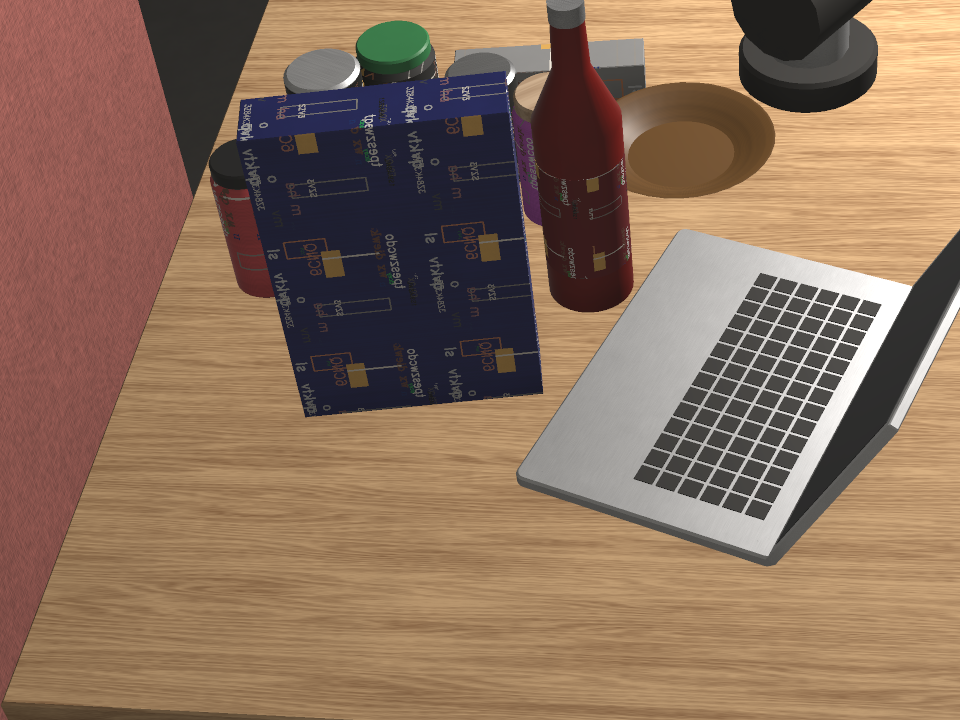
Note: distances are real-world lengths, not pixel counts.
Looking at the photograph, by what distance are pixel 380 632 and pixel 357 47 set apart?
0.64 meters

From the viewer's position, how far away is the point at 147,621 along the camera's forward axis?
57.49 inches

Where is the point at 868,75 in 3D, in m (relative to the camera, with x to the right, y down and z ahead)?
(0.378, -0.277, 1.822)

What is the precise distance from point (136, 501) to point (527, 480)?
327 millimetres

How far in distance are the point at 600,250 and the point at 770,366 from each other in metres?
0.18

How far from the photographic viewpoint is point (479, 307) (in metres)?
1.52

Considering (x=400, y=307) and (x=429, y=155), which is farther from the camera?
(x=400, y=307)

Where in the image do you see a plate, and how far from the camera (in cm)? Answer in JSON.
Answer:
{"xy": [692, 139], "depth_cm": 181.0}

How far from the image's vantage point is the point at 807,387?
1.54 m

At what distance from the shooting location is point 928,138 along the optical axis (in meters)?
1.78

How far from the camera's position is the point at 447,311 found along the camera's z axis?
1.52 metres

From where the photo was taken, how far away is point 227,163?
1.63 m

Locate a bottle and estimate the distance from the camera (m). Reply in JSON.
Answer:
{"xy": [581, 173], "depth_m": 1.548}

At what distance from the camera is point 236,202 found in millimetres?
1633

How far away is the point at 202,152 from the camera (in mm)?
3431

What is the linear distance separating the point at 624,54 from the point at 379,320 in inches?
19.07

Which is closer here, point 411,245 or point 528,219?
point 411,245

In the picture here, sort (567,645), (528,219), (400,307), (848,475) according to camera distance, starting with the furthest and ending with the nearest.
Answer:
(528,219) → (400,307) → (567,645) → (848,475)

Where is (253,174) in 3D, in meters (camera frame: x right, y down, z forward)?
(-0.171, -0.140, 1.417)
